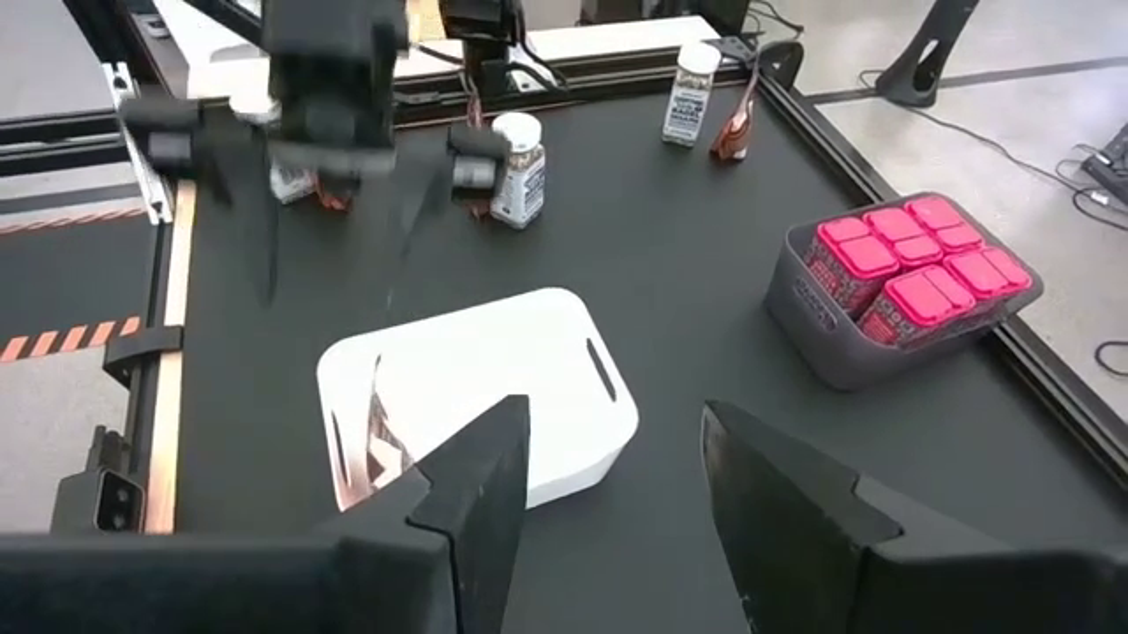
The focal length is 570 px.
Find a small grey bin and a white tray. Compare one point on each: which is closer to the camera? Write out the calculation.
Small grey bin: at (852, 361), depth ≈ 46.1 cm
White tray: at (483, 353), depth ≈ 41.6 cm
Depths: 41.6 < 46.1
Closer to the camera: white tray
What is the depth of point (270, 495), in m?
0.413
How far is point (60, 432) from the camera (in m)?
0.439
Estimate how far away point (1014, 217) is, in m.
2.004
